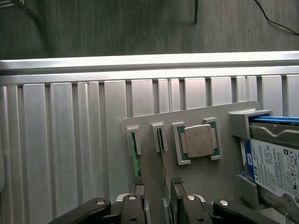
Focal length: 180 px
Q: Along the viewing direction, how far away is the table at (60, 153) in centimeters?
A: approximately 27.0 centimeters
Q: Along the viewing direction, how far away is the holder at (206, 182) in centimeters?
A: approximately 27.0 centimeters
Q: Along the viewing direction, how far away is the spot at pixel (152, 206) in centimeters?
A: approximately 26.6 centimeters
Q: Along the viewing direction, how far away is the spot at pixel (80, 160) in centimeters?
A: approximately 27.2 centimeters
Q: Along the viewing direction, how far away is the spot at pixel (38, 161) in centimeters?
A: approximately 26.9 centimeters
